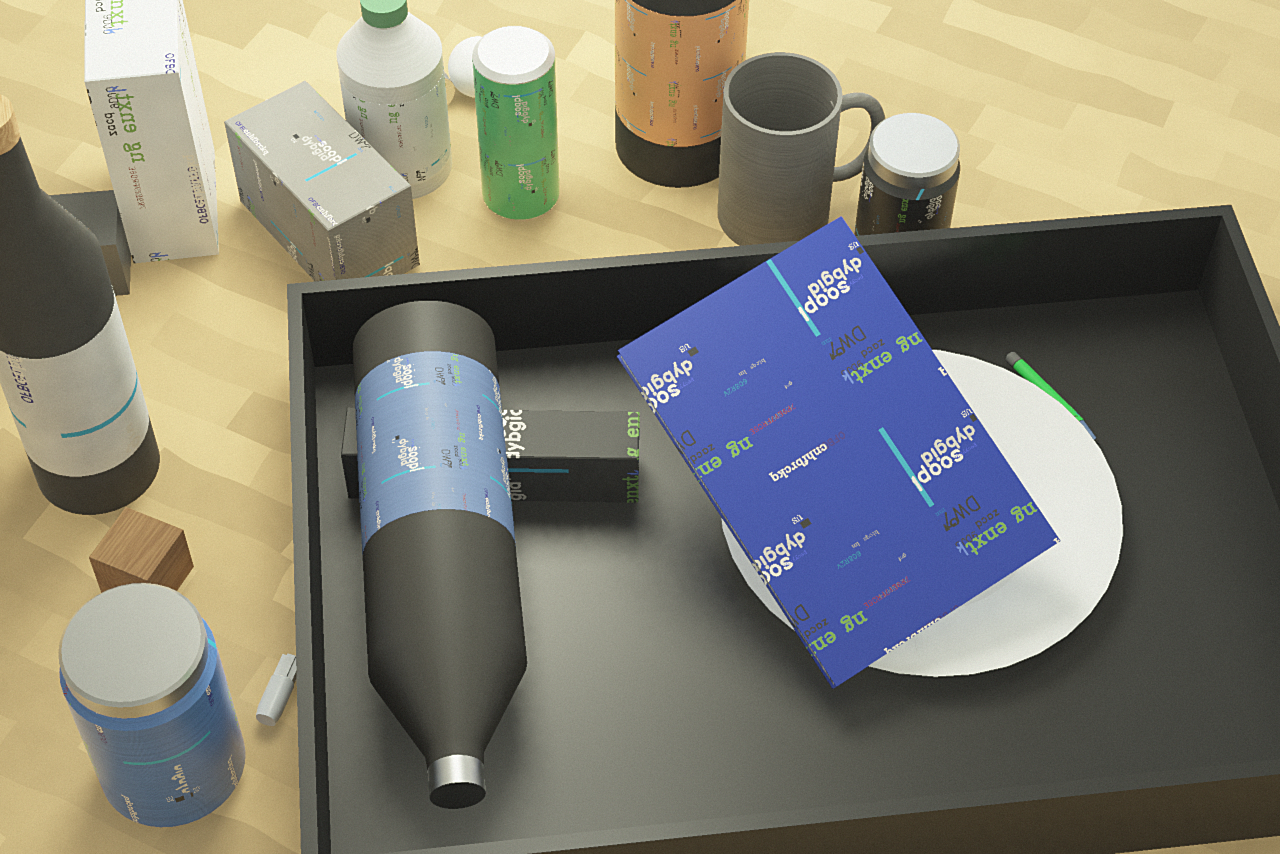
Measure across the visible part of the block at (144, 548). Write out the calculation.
Real size ≈ 5.3 cm
Endpoints: (94, 550), (188, 548)
Apparent size = √((188 - 94)² + (550 - 548)²) = 94 px
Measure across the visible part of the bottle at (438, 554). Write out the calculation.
Real size ≈ 8.6 cm
Endpoints: (362, 558), (515, 551)
Apparent size = √((515 - 362)² + (558 - 551)²) = 153 px
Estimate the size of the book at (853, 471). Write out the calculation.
Real size ≈ 22.8 cm
Endpoints: (731, 282), (946, 614)
Apparent size = √((946 - 731)² + (614 - 282)²) = 396 px
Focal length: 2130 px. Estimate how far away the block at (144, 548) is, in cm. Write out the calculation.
Distance = focal length · real size / apparent size = 2130 · 5.3 / 94 = 120.1 cm
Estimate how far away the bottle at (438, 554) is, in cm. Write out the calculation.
Distance = focal length · real size / apparent size = 2130 · 8.6 / 153 = 119.7 cm
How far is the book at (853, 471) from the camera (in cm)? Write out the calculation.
Distance = focal length · real size / apparent size = 2130 · 22.8 / 396 = 122.6 cm
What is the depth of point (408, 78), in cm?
137.8
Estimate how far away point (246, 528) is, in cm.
129.3
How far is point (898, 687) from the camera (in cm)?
122.5
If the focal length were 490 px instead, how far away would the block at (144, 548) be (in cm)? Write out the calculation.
Distance = focal length · real size / apparent size = 490 · 5.3 / 94 = 27.6 cm
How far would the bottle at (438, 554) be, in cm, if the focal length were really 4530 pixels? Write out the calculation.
Distance = focal length · real size / apparent size = 4530 · 8.6 / 153 = 254.6 cm
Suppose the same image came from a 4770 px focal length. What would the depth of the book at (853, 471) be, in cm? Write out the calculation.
Distance = focal length · real size / apparent size = 4770 · 22.8 / 396 = 274.6 cm
